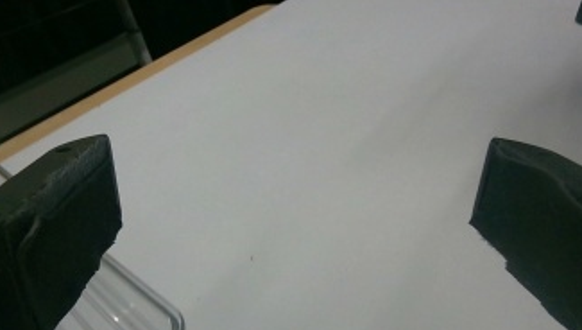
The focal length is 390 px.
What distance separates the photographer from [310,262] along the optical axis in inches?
8.34

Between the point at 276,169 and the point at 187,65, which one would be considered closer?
the point at 276,169

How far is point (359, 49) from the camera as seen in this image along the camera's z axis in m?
0.431

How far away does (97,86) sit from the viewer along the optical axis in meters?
1.757

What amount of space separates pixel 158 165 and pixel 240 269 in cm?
14.0

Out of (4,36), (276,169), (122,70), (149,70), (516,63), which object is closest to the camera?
(276,169)

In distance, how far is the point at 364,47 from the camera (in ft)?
1.425

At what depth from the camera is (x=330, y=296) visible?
0.193 meters

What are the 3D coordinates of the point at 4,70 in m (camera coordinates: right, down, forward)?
(-1.190, -0.390, 1.538)

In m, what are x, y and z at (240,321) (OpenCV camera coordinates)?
(-0.025, 0.077, 0.189)

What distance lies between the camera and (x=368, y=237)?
0.219m

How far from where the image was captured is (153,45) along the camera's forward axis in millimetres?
2278

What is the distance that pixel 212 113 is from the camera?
1.219 feet

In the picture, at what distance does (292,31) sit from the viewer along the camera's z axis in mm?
516

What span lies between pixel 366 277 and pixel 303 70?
0.870 feet

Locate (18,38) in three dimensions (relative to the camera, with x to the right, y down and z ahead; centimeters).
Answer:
(-113.2, -52.5, 154.4)

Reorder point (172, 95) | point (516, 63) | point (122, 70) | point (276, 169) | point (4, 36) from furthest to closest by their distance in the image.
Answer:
point (122, 70) → point (4, 36) → point (172, 95) → point (516, 63) → point (276, 169)

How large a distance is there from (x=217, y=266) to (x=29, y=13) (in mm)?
1814

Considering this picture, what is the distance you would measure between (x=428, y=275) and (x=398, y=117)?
0.491 ft

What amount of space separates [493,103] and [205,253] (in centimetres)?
24.1

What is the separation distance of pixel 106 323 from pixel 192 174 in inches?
4.96

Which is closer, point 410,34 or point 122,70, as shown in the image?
point 410,34

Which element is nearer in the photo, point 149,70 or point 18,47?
point 149,70
